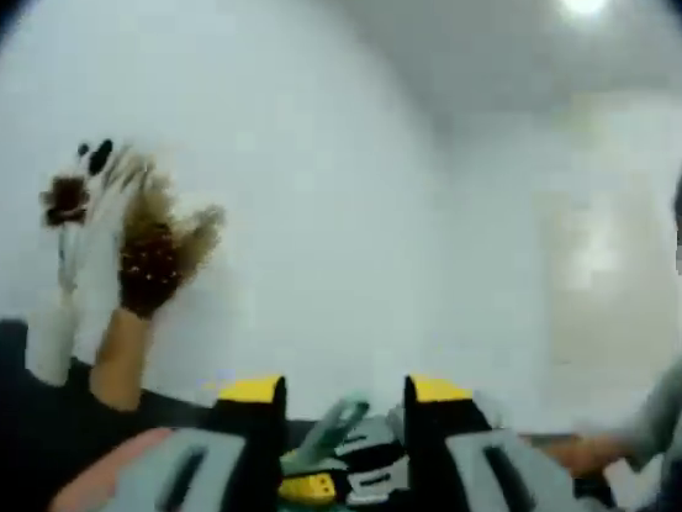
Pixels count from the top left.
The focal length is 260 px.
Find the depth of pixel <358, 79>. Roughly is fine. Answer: approximately 97 centimetres
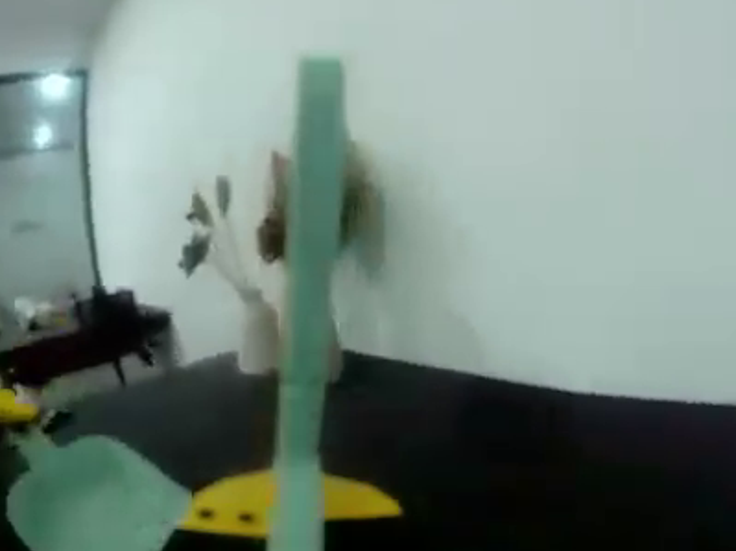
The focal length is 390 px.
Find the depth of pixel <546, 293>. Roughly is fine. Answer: approximately 46 centimetres
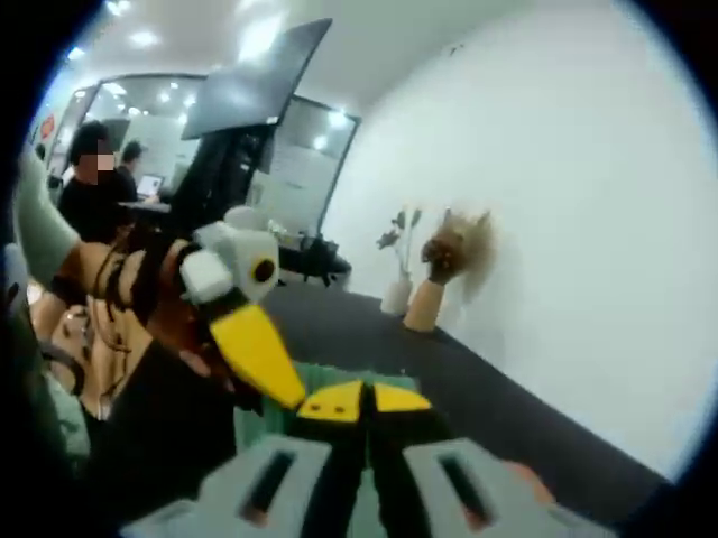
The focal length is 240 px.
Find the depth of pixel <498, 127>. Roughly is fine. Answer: approximately 62 centimetres
